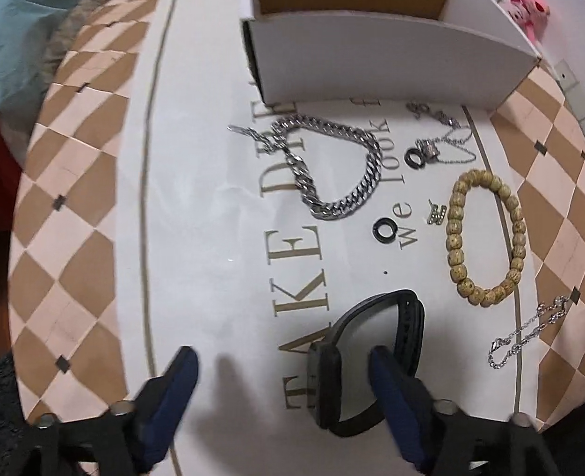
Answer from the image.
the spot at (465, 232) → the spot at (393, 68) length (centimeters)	11
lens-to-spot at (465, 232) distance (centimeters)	14
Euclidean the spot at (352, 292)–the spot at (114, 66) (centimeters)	28
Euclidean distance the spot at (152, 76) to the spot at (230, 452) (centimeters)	27
